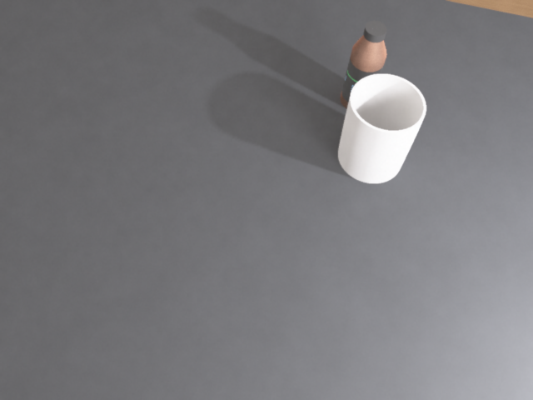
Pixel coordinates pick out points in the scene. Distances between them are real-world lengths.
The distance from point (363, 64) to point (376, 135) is 134mm.
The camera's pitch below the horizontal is 57 deg.
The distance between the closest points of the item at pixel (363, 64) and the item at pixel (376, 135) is 34mm.
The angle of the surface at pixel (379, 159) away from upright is 2 deg.
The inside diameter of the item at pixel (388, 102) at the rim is 95mm.
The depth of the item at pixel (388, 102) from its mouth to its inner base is 117mm.
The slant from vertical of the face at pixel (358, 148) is 2 deg.
